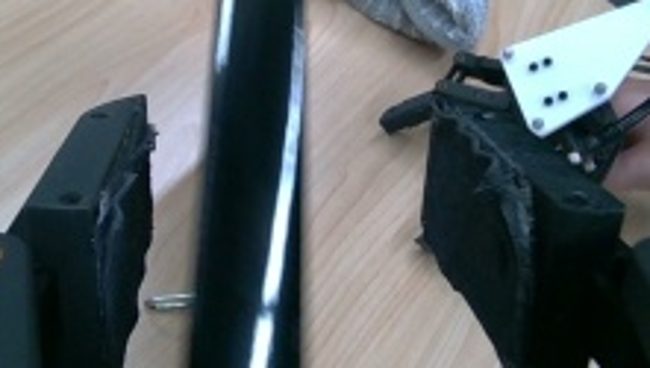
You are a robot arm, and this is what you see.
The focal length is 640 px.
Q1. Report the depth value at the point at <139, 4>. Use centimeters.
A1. Approximately 43.4cm

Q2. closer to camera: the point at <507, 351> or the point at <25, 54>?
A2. The point at <507, 351>

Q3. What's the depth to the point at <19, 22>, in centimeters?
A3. Approximately 39.5cm

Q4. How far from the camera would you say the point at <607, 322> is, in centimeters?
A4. Approximately 7.9cm

